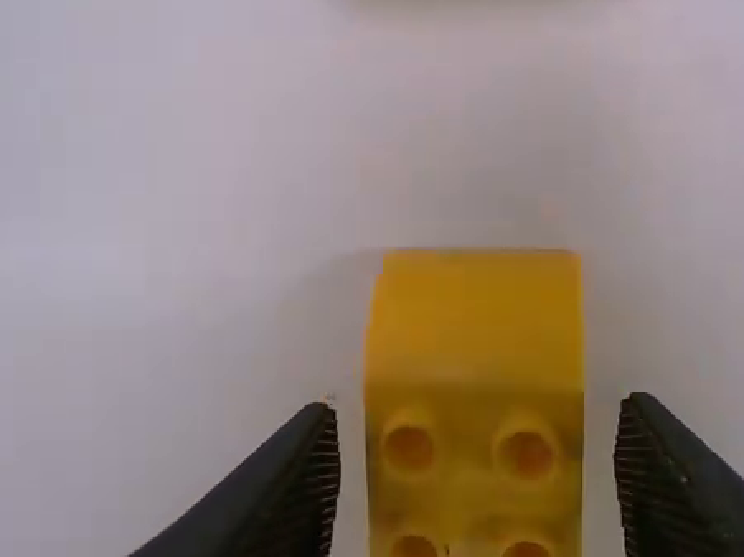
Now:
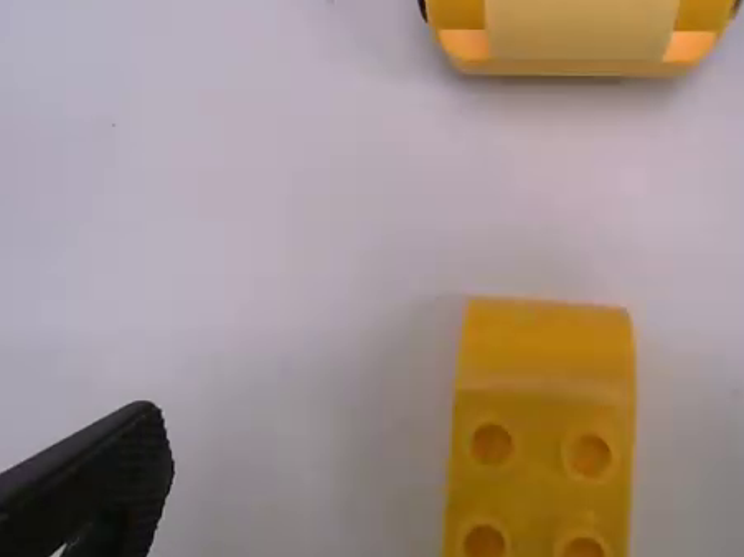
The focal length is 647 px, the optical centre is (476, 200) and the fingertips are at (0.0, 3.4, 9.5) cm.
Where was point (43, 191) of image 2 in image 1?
out of view
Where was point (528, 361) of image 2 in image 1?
[448, 345]
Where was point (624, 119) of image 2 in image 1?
[566, 6]
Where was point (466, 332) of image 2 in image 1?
[374, 310]
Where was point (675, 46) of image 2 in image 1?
out of view
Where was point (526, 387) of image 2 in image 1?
[447, 378]
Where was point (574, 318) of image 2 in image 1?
[508, 277]
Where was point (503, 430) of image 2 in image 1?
[423, 431]
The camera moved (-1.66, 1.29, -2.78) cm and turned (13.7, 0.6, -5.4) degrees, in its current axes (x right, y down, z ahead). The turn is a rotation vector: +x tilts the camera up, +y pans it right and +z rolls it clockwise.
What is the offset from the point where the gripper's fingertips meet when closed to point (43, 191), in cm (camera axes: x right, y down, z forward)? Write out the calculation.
Match in image 1: out of view, so can't triangulate
Depth ≈ 14.4 cm
Right of the camera ≈ -9.8 cm
Down from the camera ≈ -0.2 cm
From the fingertips = (right, down, depth) - fingertips = (-9.8, -0.2, 14.4) - (0.0, 3.4, 9.5) = (-9.8, -3.6, 4.9) cm
Between the fingers? no
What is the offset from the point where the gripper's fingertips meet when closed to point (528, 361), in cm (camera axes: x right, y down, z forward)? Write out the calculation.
Match in image 1: (448, 345)
Lens distortion: small
Without the rotation = (448, 345) rotated by (-13.7, -0.6, 5.4) degrees = (416, 516)
Disparity in y = 516 - 361 = 155 px
Pixels from centre = 516 - 200 = 316 px
Depth = (focal length * move down - pixels from centre * move ahead) / disparity = (647 * 1.29 - 316 * (-2.78)) / 155 = (834.63 - (-878.48)) / 155 = 1713.11 / 155 = 11.1 cm
Right of the camera = (x - centre x) * depth / focal length = (528 - 476) * 11.1 / 647 = 0.9 cm
Down from the camera = (y - centre y) * depth / focal length = (361 - 200) * 11.1 / 647 = 2.8 cm
From the fingertips = (right, down, depth) - fingertips = (0.9, 2.8, 11.1) - (0.0, 3.4, 9.5) = (0.9, -0.6, 1.6) cm
Between the fingers? no
